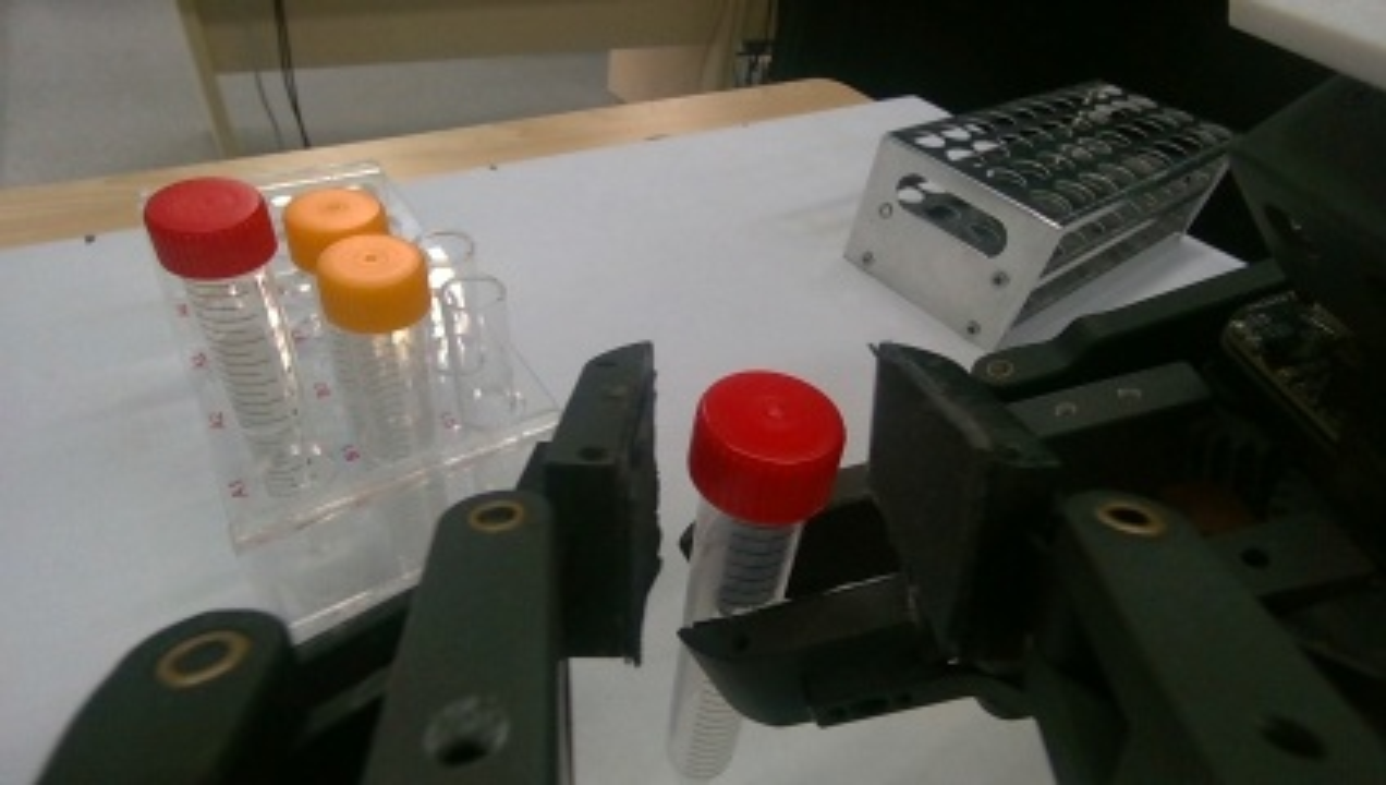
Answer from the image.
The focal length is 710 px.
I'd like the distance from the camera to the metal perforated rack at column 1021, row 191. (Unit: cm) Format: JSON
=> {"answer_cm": 32.8}
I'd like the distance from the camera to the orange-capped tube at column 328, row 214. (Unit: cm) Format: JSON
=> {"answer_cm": 15.1}
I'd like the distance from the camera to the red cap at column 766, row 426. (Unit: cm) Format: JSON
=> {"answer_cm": 9.6}
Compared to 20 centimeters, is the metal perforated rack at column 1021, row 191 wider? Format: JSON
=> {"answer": false}
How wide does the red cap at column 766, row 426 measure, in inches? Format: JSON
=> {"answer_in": 0.8}
